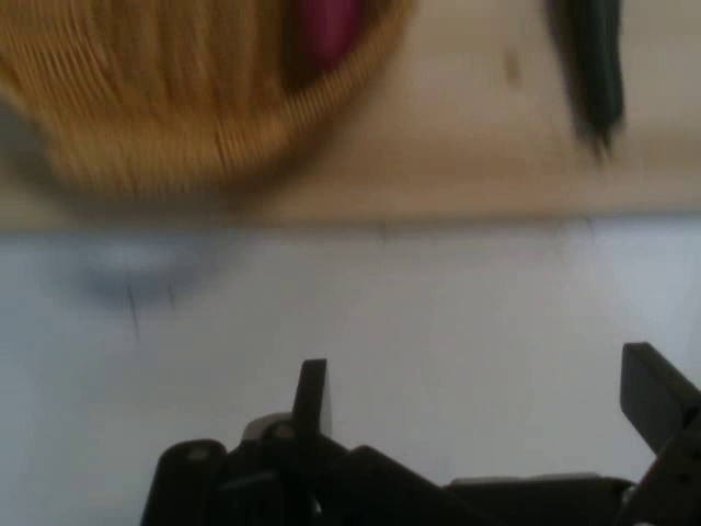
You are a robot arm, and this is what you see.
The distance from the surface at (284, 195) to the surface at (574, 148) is 175 millimetres.
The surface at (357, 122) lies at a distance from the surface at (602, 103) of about 142 millimetres.
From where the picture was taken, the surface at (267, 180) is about 385 millimetres away.
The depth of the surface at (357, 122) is 387 millimetres.
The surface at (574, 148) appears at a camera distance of 398 millimetres.
